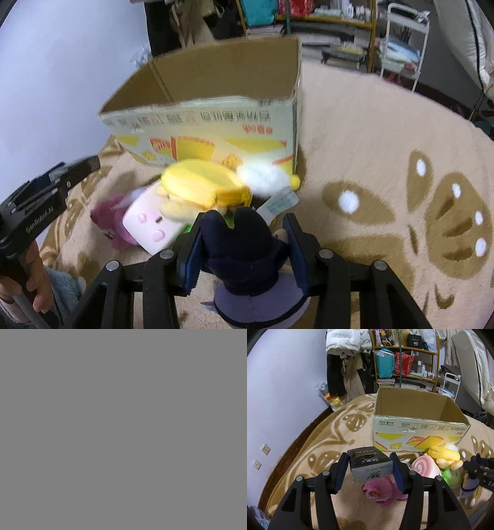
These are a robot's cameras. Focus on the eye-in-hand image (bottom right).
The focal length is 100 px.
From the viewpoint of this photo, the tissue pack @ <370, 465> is 9.5 cm away.
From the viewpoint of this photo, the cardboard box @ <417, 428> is 16.5 cm away.
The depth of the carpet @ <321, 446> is 28.4 cm.
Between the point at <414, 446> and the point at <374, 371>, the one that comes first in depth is the point at <414, 446>.
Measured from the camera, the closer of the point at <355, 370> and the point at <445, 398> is the point at <445, 398>.
